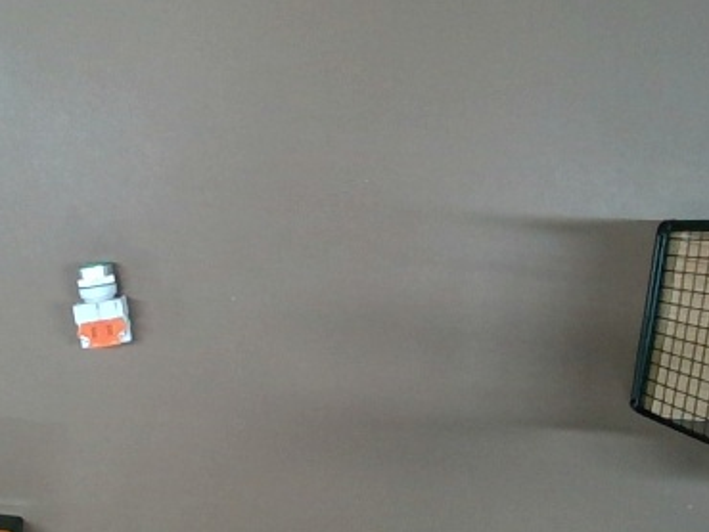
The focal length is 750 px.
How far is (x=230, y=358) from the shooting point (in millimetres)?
580

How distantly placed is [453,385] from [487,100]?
0.228 m

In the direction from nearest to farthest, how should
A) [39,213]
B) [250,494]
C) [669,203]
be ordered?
[39,213] < [250,494] < [669,203]

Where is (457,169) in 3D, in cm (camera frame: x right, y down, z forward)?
(7.8, -7.5, 60.3)

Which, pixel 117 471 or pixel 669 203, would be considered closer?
pixel 117 471

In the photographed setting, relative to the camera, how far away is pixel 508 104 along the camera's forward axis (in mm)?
606

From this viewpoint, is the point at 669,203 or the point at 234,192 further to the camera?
the point at 669,203

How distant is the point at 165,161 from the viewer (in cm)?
56.3

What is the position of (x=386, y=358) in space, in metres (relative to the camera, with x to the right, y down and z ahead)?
(0.024, 0.075, 0.602)

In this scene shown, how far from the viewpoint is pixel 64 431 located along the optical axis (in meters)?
0.561

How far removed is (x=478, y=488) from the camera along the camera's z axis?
2.042 ft

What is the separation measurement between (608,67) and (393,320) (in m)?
0.260

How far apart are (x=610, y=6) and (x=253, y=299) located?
0.360 m

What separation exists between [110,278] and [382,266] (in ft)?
0.694

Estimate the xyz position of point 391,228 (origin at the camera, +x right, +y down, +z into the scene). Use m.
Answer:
(0.028, -0.029, 0.597)

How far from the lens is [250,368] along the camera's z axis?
0.583 m

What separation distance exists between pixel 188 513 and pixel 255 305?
0.180 metres

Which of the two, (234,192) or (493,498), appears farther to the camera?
(493,498)

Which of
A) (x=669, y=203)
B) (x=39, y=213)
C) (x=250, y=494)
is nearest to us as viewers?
(x=39, y=213)

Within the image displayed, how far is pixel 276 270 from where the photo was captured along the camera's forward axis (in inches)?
22.94

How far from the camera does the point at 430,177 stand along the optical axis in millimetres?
599

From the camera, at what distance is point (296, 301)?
58.7 centimetres

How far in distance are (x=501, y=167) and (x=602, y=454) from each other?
10.03 inches
